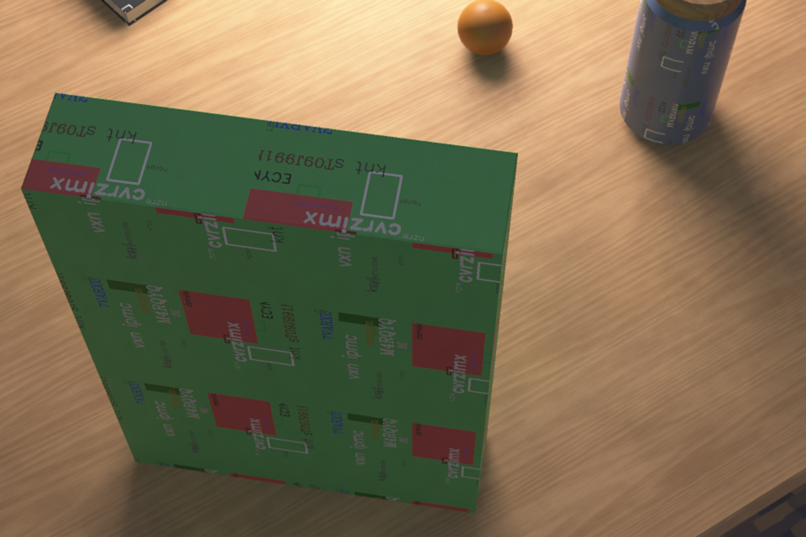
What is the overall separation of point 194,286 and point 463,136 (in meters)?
0.374

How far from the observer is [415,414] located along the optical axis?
2.486ft

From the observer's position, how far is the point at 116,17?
106.3 cm

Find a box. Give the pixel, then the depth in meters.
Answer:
(281, 293), 0.667 meters

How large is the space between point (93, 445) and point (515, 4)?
44.7 cm

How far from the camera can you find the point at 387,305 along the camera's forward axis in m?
0.660

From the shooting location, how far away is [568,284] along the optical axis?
3.103 feet

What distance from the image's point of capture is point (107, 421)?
0.898m

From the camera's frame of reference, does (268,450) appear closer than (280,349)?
No

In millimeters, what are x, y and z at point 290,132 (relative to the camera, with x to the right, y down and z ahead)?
(-50, -60, 637)

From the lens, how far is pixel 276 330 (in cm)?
70.0

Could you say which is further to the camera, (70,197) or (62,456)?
(62,456)

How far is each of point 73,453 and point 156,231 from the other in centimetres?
29.8

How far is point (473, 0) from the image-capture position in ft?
3.510

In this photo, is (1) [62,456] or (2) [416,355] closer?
(2) [416,355]

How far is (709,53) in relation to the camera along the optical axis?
2.991 ft

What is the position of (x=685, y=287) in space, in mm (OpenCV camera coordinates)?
(185, 12, 944)

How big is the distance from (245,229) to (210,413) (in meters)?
0.206
